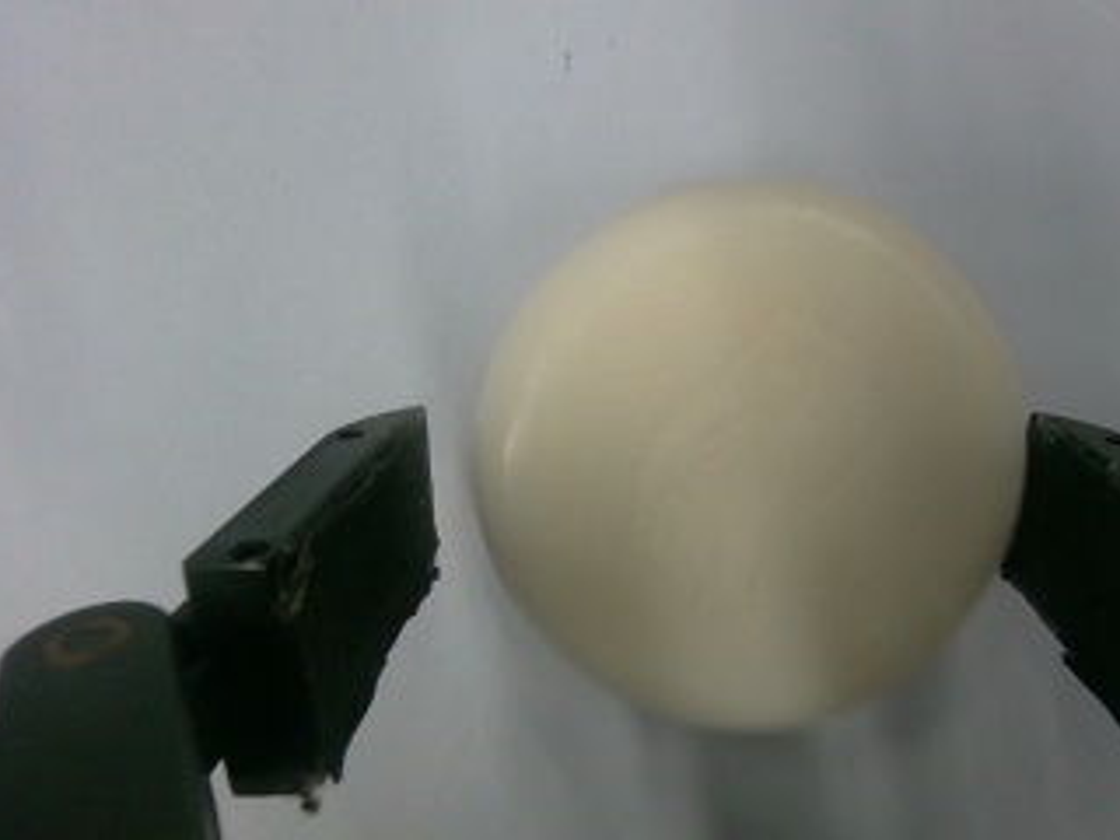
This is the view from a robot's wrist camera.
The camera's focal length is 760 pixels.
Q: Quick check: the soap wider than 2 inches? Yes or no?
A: yes
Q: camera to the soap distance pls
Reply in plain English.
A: The image puts the soap at a depth of 3.2 inches.
